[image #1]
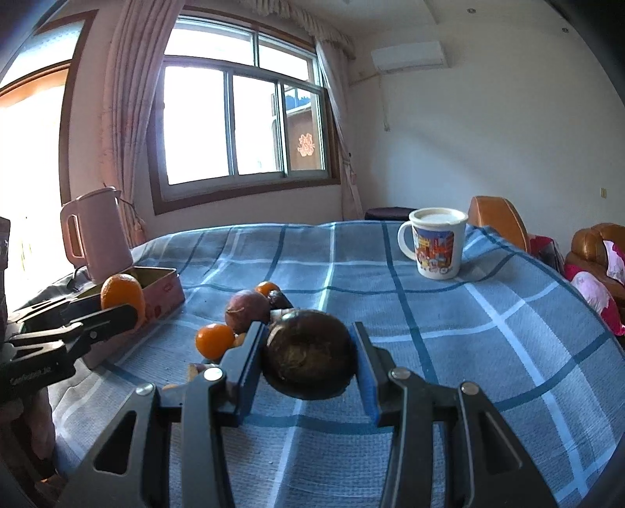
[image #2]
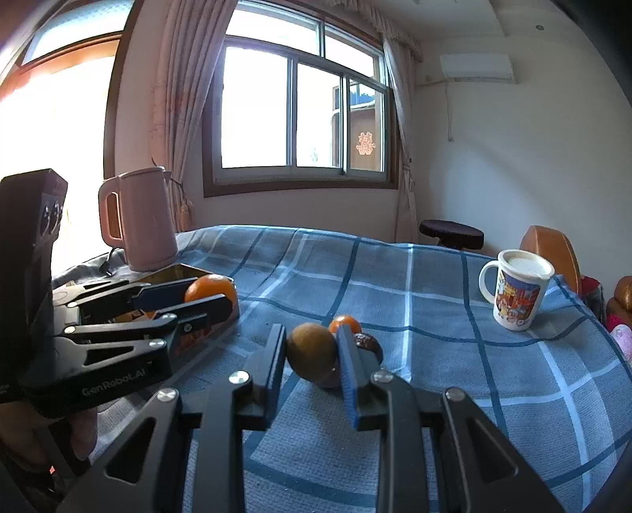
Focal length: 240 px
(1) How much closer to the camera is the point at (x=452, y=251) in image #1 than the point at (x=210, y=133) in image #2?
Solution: 76.9 cm
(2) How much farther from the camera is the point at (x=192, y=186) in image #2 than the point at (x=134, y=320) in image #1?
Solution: 97.5 cm
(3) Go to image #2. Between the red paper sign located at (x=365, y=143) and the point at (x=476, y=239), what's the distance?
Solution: 132.9 cm
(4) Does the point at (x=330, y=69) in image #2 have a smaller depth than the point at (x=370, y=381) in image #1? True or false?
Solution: False
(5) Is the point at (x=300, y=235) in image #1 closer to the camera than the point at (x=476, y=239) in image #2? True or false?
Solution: True
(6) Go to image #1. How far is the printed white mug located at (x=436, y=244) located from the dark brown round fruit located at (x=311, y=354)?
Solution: 29.4 cm
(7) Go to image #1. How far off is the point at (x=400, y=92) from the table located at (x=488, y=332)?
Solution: 268.2 cm
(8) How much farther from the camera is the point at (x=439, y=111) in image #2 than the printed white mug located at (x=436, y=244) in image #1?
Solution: 155.0 cm
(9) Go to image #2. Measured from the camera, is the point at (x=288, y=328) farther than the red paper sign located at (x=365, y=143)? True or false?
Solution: False
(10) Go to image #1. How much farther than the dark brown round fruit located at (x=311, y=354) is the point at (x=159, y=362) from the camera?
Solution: 10.3 cm
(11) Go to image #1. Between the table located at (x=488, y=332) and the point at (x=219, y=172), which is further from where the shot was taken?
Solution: The point at (x=219, y=172)
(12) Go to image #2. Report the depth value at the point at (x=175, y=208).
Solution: 101.7 cm
